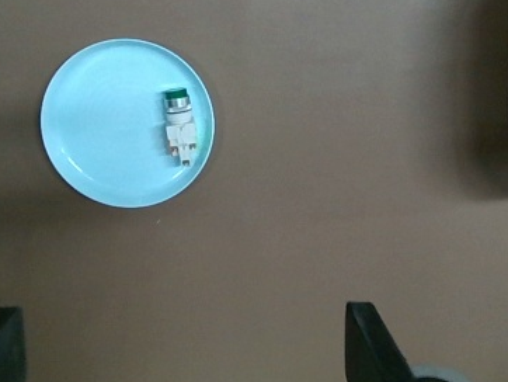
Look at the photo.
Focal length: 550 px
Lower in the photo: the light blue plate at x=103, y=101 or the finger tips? the finger tips
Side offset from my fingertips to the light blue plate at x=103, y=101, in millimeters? left: 119
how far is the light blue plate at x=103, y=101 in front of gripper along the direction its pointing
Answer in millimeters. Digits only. 430
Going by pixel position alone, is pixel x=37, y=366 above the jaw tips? no
